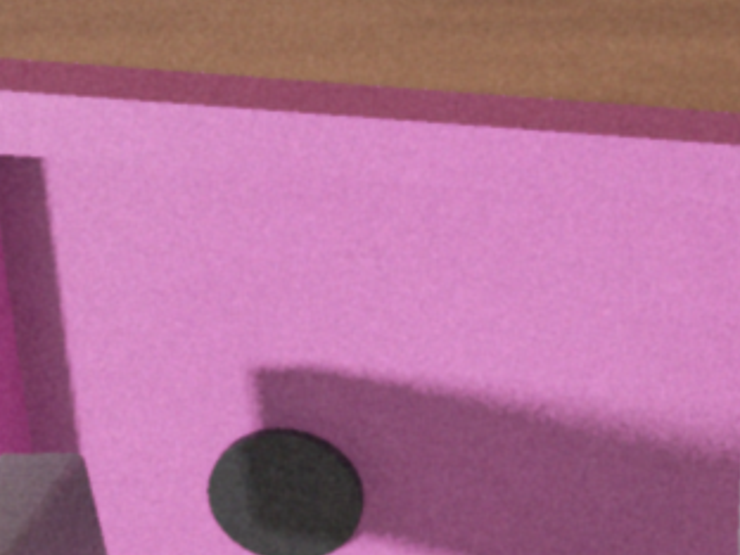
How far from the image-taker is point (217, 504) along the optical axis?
140mm

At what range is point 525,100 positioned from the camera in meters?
0.117

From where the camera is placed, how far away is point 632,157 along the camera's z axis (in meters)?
0.108

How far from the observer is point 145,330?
13.4 centimetres

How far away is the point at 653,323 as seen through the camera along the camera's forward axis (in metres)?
0.123

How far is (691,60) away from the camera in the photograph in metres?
0.113

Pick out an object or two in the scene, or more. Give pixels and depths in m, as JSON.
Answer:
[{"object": "tray", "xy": [451, 392], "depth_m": 0.131}, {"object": "coin", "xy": [285, 494], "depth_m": 0.138}]
